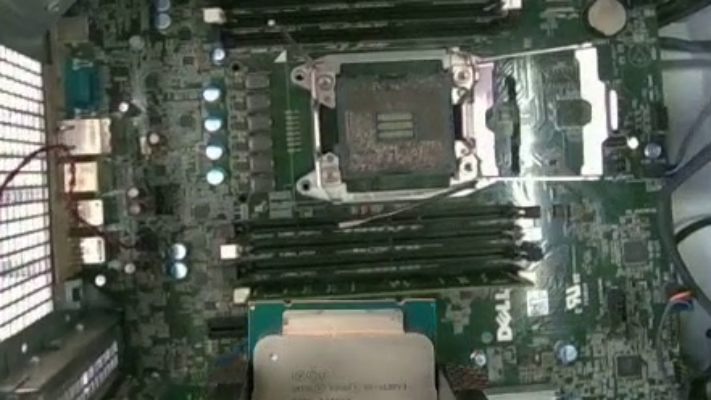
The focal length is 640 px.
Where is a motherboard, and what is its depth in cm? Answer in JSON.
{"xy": [421, 123], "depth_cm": 32.7}
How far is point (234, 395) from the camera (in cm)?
13.0
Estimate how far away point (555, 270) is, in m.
0.329
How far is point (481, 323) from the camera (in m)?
0.326
